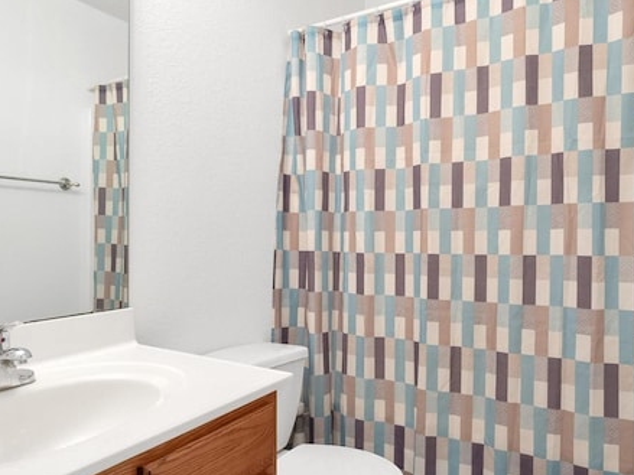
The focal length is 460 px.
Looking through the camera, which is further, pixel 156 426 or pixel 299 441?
pixel 299 441

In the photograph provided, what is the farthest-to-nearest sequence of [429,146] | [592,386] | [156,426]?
[429,146]
[592,386]
[156,426]

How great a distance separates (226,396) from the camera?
2.90ft

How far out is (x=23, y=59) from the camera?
3.66 ft

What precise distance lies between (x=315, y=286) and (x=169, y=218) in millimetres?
661

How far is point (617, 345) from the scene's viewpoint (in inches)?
54.8

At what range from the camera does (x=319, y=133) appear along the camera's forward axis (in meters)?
1.89

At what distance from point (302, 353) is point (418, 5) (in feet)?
4.37

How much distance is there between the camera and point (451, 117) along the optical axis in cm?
163

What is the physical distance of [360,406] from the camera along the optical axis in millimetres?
1793

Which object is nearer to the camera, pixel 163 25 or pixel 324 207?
pixel 163 25

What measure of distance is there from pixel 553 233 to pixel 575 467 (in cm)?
74

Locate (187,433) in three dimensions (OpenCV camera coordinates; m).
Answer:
(-0.23, 0.34, 0.79)

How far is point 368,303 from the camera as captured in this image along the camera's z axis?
1.79 meters

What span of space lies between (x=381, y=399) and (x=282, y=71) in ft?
4.53

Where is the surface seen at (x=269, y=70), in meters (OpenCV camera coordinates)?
(-0.19, -0.67, 1.88)

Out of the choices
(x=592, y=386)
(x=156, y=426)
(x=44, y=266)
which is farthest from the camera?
(x=592, y=386)

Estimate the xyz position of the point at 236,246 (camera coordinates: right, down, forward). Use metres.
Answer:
(-0.30, 0.03, 1.72)

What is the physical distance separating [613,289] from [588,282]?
7 cm

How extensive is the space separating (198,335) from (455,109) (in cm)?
118

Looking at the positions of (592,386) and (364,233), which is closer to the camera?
(592,386)

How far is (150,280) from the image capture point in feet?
4.64

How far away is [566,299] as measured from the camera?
4.77 ft
